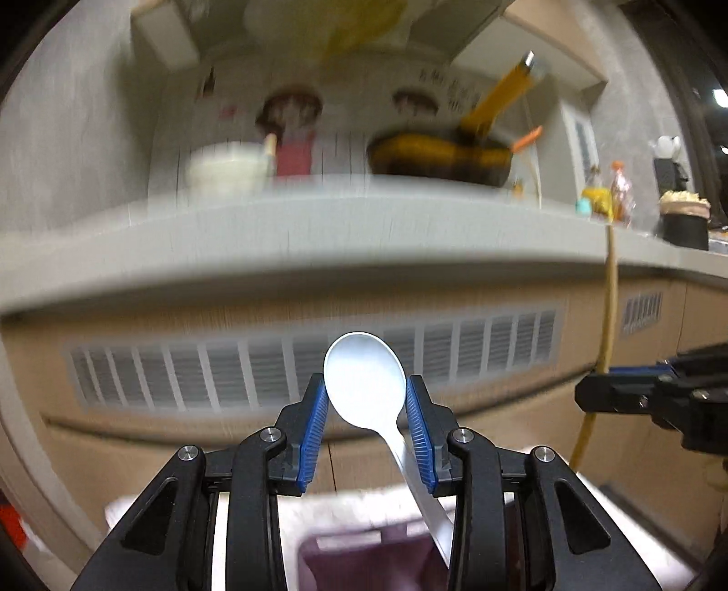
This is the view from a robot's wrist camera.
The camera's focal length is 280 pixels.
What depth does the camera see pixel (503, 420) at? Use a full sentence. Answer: Relative to the camera, pixel (503, 420) sits at a depth of 29.2 cm.
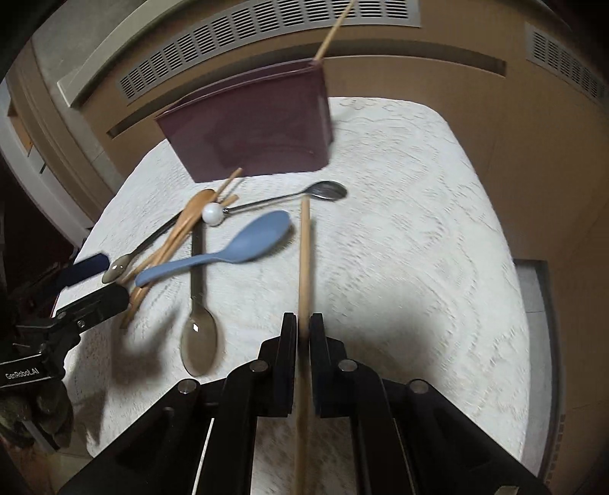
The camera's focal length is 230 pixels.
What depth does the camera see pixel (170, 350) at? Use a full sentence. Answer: Relative to the camera, pixel (170, 350) sits at a depth of 14.9 cm.
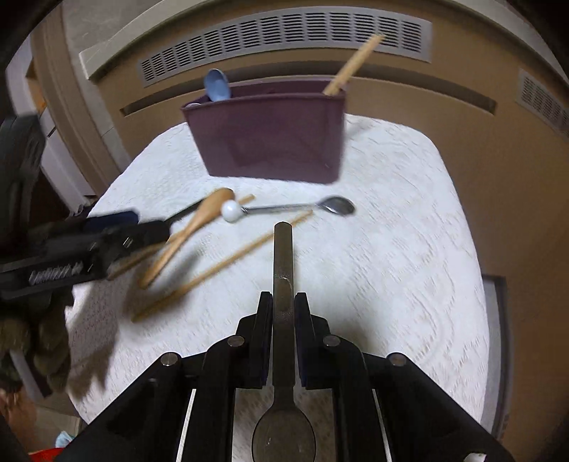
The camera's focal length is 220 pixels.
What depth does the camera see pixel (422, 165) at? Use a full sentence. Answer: Relative to the camera, pixel (422, 165) sits at a depth of 24.6 cm.
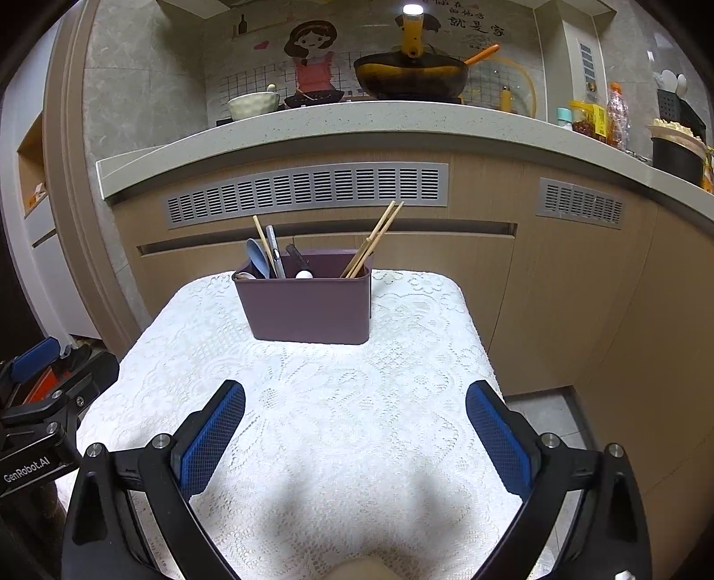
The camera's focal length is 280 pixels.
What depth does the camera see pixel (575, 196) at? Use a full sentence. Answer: Relative to the camera, pixel (575, 196) sits at a depth of 40.7 cm.
